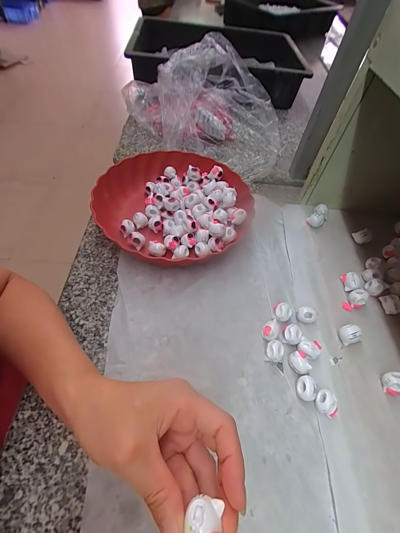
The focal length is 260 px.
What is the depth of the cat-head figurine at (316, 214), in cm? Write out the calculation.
Edges: (325, 205), (310, 227)
Real span ≈ 4.4 cm
Apparent span = √((325 − 310)² + (227 − 205)²) = 27 px
Distance = focal length × real span ÷ apparent span = 260 × 4.4 ÷ 27 = 42.4 cm
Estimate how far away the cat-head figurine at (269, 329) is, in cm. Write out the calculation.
Edges: (270, 320), (270, 340)
Real span ≈ 2.6 cm
Apparent span = 340 − 320 = 20 px
Distance = focal length × real span ÷ apparent span = 260 × 2.6 ÷ 20 = 33.8 cm
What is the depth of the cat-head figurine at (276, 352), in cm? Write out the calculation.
Edges: (274, 339), (274, 363)
Real span ≈ 2.9 cm
Apparent span = 363 − 339 = 24 px
Distance = focal length × real span ÷ apparent span = 260 × 2.9 ÷ 24 = 31.4 cm
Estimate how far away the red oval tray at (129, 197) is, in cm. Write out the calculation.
Edges: (90, 208), (254, 208)
Real span ≈ 27.1 cm
Apparent span = 254 − 90 = 164 px
Distance = focal length × real span ÷ apparent span = 260 × 27.1 ÷ 164 = 43.0 cm
